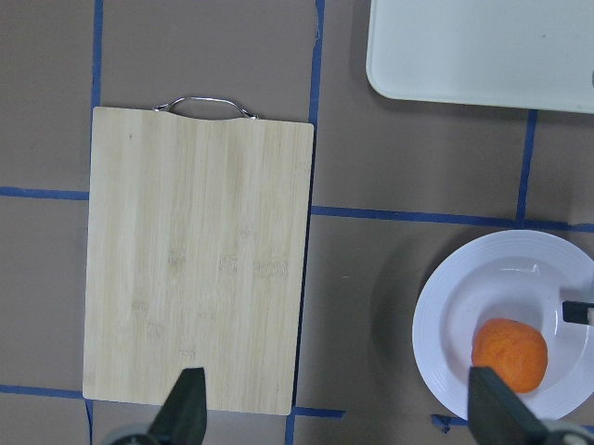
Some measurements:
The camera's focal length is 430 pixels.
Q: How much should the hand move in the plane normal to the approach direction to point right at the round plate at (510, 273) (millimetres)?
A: The gripper should go 224 millimetres right and 32 millimetres down.
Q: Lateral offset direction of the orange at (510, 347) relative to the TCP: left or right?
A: Should be right.
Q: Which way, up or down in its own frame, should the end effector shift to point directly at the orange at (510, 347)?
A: In the end effector's frame, pointing straight at the orange at (510, 347) requires the gripper to move down.
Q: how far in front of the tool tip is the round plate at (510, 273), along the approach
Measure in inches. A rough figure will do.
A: 12 inches in the pointing direction.
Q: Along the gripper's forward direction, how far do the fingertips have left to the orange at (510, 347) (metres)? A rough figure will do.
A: The orange at (510, 347): 0.27 metres.
